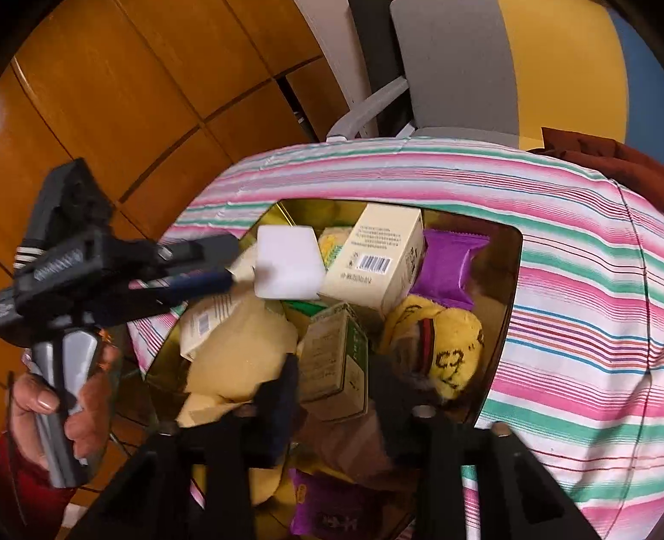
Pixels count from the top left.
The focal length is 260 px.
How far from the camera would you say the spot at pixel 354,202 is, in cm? 24.1 centimeters
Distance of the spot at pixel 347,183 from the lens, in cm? 35.5 centimeters
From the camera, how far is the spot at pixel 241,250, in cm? 28.3 centimeters
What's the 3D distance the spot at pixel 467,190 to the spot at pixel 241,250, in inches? 10.2 inches
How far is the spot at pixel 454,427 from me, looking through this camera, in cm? 6.3 centimeters
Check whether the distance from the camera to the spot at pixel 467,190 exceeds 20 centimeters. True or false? true
